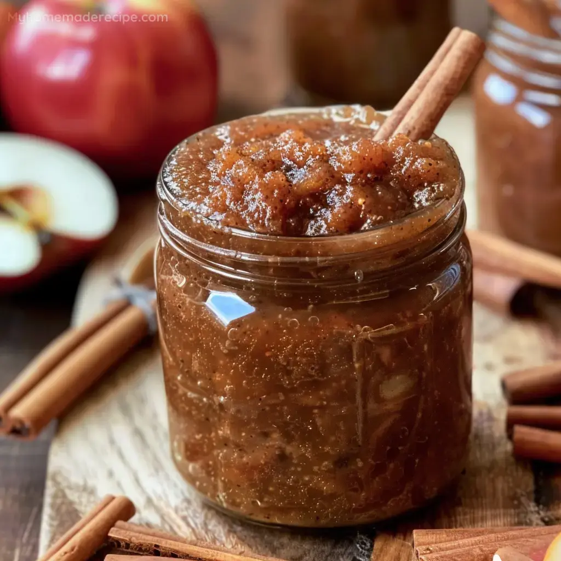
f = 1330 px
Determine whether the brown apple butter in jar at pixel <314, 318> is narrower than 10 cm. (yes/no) yes
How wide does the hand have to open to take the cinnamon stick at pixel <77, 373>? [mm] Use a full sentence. The true width of the cinnamon stick at pixel <77, 373> is 11 mm.
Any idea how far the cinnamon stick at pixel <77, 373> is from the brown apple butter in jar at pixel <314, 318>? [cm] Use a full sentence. Taking depth into account, the cinnamon stick at pixel <77, 373> and the brown apple butter in jar at pixel <314, 318> are 10.7 cm apart.
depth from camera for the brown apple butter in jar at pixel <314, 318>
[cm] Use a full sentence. The brown apple butter in jar at pixel <314, 318> appears at a camera distance of 29.9 cm.
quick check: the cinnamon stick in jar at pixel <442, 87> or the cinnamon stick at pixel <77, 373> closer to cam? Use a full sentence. For the cinnamon stick in jar at pixel <442, 87> versus the cinnamon stick at pixel <77, 373>, closer to the camera is the cinnamon stick in jar.
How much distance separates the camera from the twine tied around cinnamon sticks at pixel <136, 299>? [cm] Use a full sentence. From where the picture was taken, the twine tied around cinnamon sticks at pixel <136, 299> is about 41.2 cm away.
